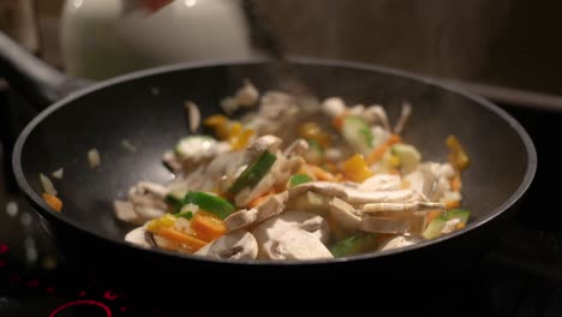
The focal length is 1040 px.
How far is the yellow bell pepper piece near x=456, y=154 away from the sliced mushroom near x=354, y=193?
4.4 in
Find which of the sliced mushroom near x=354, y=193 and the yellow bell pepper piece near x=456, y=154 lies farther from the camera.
the yellow bell pepper piece
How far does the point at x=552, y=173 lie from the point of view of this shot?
26.3 in
